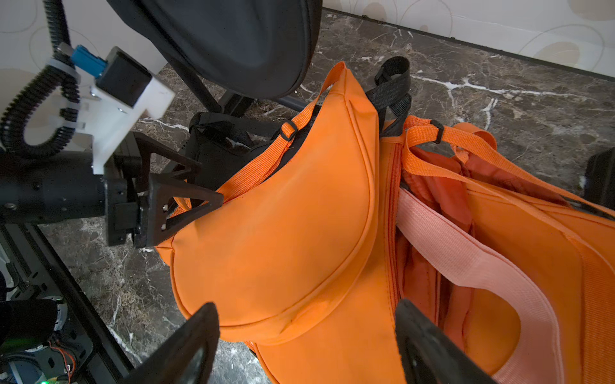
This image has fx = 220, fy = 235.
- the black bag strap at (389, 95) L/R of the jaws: right
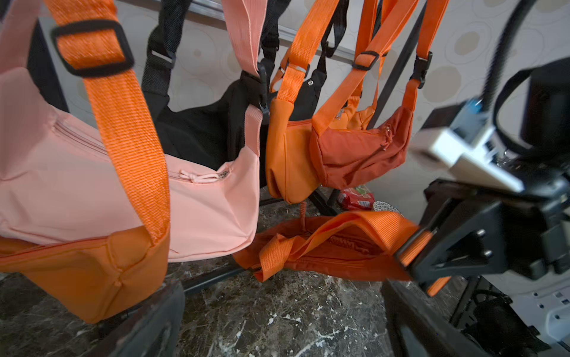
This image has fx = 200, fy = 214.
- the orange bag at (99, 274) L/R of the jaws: left
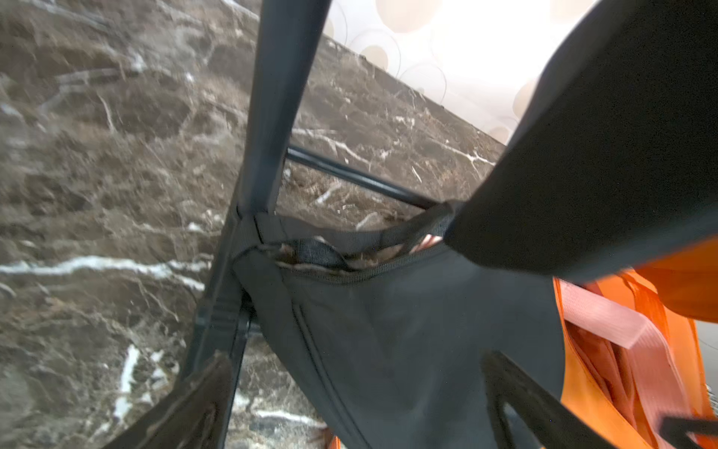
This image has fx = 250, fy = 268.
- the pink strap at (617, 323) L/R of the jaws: right
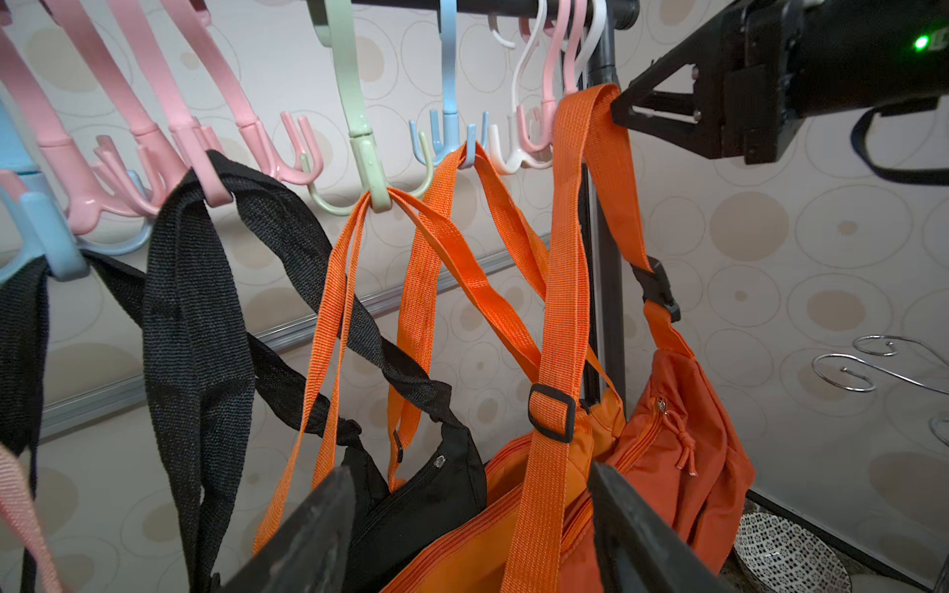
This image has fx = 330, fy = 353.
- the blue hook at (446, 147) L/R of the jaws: left
